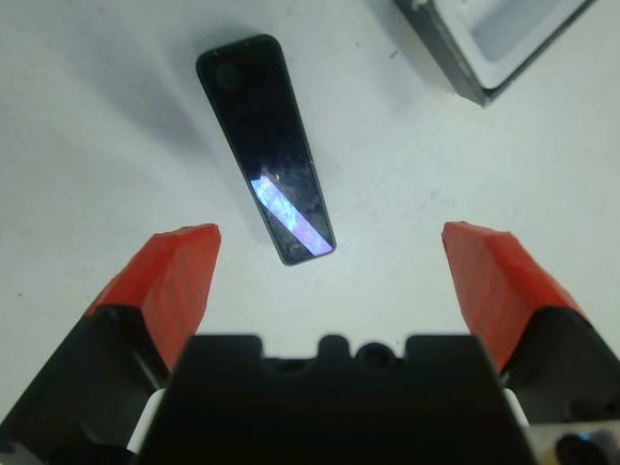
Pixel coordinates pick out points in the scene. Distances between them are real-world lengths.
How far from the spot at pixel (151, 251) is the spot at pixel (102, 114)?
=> Just about 61 mm.
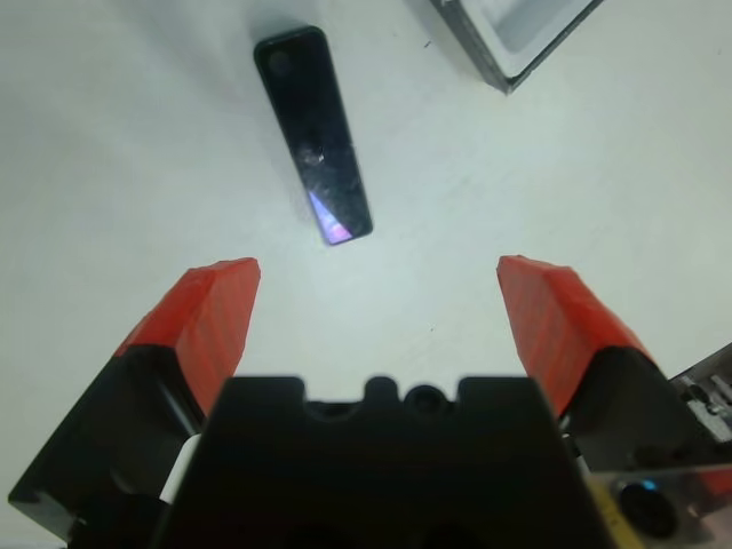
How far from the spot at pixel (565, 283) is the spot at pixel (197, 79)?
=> Just about 150 mm.
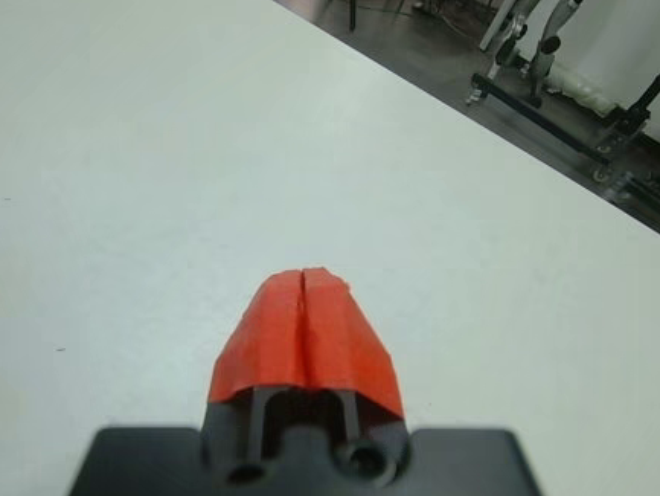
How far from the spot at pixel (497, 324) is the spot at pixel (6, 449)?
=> Just about 286 mm.
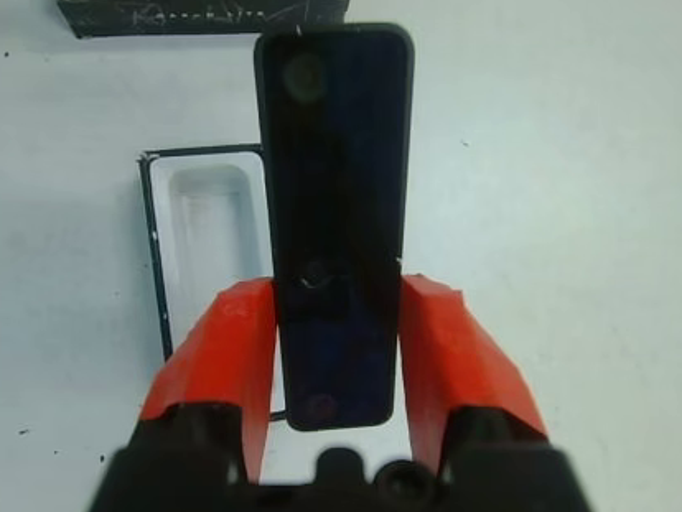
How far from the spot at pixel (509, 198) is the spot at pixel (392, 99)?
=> Just about 147 mm.
